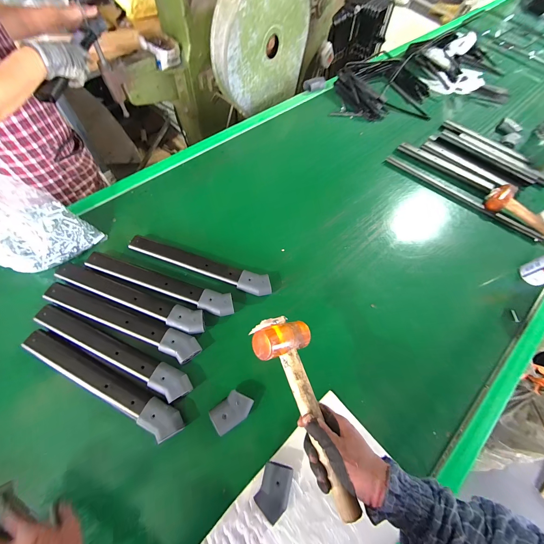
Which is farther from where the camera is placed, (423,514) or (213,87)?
(213,87)

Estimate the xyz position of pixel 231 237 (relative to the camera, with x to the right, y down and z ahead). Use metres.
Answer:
(-0.112, -0.096, 0.705)

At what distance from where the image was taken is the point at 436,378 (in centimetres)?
60.1

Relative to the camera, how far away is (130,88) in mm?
876

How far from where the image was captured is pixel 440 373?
23.98 inches

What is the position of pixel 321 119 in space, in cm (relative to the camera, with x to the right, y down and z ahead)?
(18.4, -56.7, 95.7)

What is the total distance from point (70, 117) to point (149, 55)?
452 millimetres

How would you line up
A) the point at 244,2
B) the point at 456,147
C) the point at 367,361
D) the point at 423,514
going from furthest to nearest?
1. the point at 456,147
2. the point at 244,2
3. the point at 367,361
4. the point at 423,514

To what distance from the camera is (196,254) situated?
657 millimetres

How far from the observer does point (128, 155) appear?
1741 mm

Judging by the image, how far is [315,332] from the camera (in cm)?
60.3

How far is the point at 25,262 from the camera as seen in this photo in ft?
1.876

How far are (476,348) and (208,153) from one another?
93.3 centimetres

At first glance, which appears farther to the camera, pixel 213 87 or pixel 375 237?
pixel 213 87

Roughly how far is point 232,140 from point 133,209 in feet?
1.317

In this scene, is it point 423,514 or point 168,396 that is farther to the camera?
point 168,396

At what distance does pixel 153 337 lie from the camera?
548mm

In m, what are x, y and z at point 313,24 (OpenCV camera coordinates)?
(0.189, -1.113, 1.156)

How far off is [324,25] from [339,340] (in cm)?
141.9

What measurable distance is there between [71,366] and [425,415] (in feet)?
2.431

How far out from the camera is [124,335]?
54.9 cm

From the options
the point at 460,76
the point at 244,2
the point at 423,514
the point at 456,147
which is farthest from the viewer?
the point at 460,76

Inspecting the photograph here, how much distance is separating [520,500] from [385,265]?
1.294 metres
